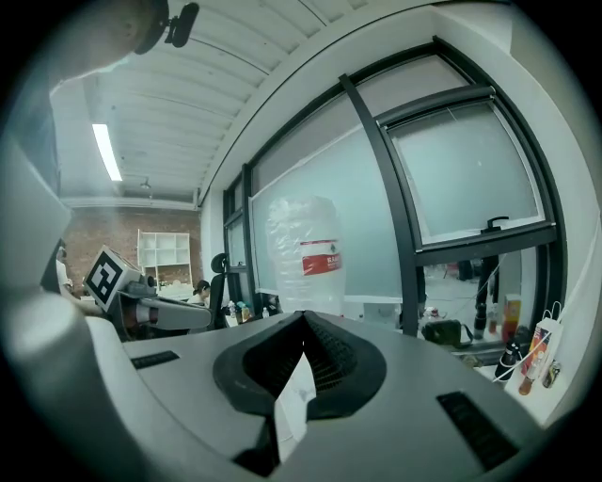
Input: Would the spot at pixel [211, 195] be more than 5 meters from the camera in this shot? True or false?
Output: false
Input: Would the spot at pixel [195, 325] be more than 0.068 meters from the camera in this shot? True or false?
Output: true
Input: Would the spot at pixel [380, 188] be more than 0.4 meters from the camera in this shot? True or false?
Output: true
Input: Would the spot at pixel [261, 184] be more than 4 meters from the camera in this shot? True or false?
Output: false
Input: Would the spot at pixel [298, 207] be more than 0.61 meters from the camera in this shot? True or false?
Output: false
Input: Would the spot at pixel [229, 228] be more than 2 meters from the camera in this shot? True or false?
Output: true
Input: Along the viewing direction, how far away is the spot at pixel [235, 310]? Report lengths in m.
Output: 1.70
